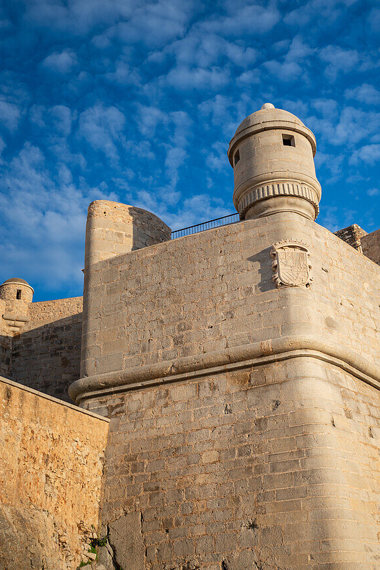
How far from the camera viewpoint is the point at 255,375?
9555 millimetres

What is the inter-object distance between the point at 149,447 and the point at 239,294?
2.62 m

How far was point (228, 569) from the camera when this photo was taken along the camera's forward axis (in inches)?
329

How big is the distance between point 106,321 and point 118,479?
2.68 metres

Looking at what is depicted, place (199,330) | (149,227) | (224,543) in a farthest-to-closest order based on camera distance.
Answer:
(149,227)
(199,330)
(224,543)

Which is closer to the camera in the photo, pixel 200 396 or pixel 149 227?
pixel 200 396

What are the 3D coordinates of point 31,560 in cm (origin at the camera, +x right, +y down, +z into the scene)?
(-180, 313, 775)

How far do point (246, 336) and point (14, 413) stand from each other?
134 inches

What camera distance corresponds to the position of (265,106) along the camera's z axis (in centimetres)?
1225

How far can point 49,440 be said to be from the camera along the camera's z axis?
355 inches

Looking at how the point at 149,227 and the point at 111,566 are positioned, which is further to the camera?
the point at 149,227

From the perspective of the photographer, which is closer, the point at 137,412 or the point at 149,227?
the point at 137,412

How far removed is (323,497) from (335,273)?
3.76 m

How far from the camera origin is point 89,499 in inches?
376

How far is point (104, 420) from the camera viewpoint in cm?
1038

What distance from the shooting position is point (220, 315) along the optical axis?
1020 cm

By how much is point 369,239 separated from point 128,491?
23.9 ft

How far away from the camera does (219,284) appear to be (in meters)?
10.5

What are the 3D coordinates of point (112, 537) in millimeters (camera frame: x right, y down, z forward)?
(-1069, 3475, 9355)

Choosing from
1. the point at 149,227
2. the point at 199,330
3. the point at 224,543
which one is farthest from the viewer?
the point at 149,227

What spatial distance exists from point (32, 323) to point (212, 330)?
7.34 meters

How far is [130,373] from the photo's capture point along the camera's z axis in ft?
34.4

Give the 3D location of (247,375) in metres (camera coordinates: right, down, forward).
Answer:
(0.82, 1.28, 9.62)
